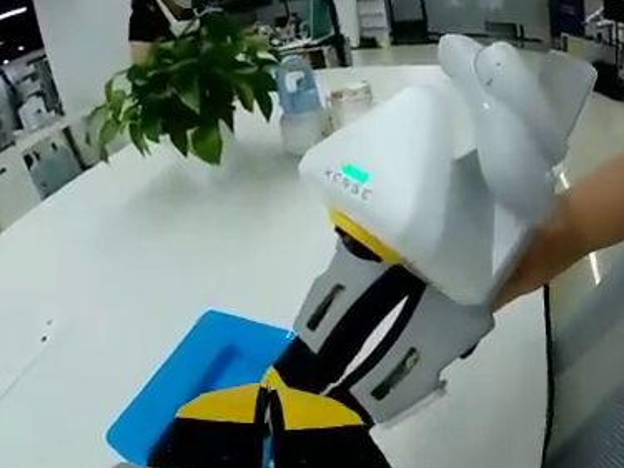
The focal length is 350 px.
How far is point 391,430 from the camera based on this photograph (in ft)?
0.85

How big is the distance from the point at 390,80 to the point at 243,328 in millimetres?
1148

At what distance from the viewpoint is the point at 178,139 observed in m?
0.57

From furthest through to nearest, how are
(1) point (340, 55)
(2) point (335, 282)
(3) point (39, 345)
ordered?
1. (1) point (340, 55)
2. (3) point (39, 345)
3. (2) point (335, 282)

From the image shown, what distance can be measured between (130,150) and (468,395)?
1.11 m

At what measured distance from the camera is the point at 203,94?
1.804ft

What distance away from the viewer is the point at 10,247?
610mm

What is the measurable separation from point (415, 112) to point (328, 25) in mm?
1978

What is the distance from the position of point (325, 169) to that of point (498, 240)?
0.191 ft

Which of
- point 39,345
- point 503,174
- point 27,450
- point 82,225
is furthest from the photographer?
point 82,225

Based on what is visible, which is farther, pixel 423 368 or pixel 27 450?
pixel 27 450

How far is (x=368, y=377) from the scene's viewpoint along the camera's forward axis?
5.62 inches

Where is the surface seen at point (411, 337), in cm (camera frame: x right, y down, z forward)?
(4.2, 4.3, 13.8)

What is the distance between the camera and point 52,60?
7.759ft

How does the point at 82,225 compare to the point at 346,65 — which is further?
the point at 346,65

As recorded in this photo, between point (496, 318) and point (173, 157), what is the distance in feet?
2.73

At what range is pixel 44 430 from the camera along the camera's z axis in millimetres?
260

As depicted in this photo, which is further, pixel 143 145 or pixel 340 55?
pixel 340 55

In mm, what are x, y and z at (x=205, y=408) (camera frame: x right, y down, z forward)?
(-28, 49, 85)

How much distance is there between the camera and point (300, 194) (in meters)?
0.60

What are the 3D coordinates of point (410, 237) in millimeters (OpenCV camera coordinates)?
(26, 1, 89)

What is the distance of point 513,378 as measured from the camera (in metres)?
0.27

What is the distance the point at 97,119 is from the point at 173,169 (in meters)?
0.25
